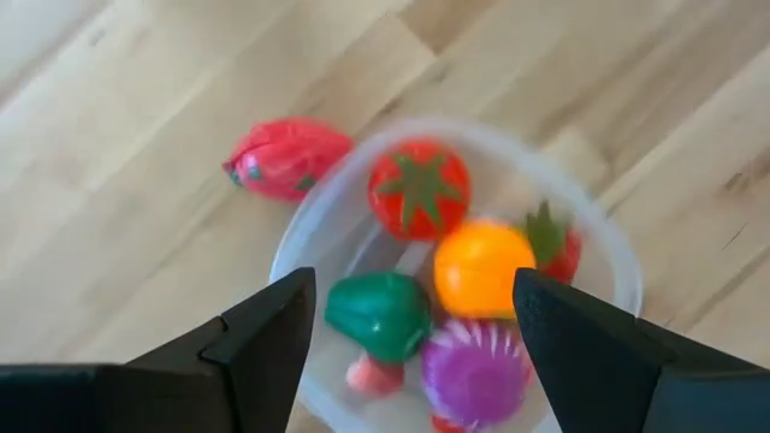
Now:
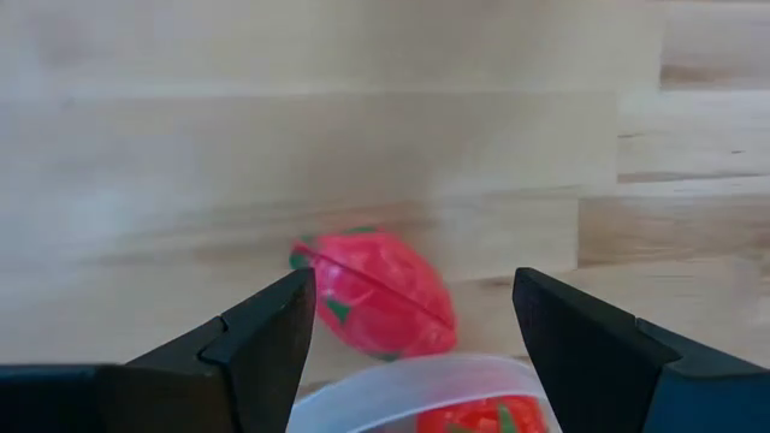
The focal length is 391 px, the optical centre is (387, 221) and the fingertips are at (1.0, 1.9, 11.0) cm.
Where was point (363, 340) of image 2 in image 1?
[293, 189]
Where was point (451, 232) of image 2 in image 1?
[341, 92]
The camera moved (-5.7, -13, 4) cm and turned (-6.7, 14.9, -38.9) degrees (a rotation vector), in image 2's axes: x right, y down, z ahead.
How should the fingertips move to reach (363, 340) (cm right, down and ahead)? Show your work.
Match in image 1: (293, 189)
Lens distortion: small
Without the rotation = (293, 189) rotated by (6.7, -14.9, 38.9) degrees = (244, 46)
Disparity in y = 46 - 340 = -294 px
Pixels from centre = 46 - 221 = -175 px
Depth = (focal length * move down - pixels from centre * move ahead) / disparity = (391 * (-13) - (-175) * 4) / (-294) = (-5083 - (-700)) / (-294) = -4383 / (-294) = 14.9 cm
Right of the camera = (x - centre x) * depth / focal length = (363 - 387) * 14.9 / 391 = -0.9 cm
Down from the camera = (y - centre y) * depth / focal length = (340 - 221) * 14.9 / 391 = 4.5 cm
From the fingertips = (right, down, depth) - fingertips = (-0.9, 4.5, 14.9) - (1.0, 1.9, 11.0) = (-1.9, 2.6, 3.9) cm
Would the fingertips close on that exact spot? no
